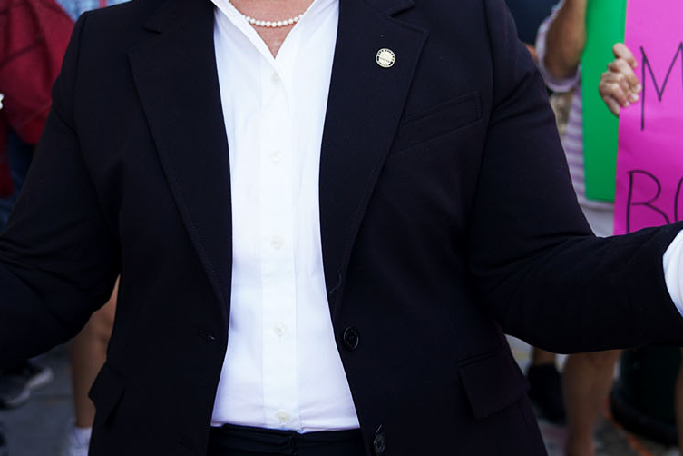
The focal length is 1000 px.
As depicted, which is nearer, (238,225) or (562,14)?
(238,225)

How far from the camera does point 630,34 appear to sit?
6.89 ft

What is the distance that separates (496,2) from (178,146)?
57 centimetres

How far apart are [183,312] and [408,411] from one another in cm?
36

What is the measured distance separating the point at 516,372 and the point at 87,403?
218cm

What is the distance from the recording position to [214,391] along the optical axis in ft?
4.90

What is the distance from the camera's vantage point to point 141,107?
1532 millimetres

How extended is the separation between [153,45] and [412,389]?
2.17 feet

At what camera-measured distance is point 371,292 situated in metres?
1.49

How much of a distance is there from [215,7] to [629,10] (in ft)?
3.09

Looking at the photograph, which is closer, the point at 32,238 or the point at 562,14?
the point at 32,238

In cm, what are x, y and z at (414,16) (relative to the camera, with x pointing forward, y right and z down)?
(158, 12, -34)

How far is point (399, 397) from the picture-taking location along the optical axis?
4.93 ft

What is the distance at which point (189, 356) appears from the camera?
4.95 ft

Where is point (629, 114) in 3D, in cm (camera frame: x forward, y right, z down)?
(212, 59, -24)

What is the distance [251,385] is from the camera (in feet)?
5.01

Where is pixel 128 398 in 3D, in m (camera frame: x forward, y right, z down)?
(1.59, -0.33, 0.26)

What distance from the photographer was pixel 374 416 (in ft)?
4.87

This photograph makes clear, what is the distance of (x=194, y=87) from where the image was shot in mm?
1526

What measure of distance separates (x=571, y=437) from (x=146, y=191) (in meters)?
2.50
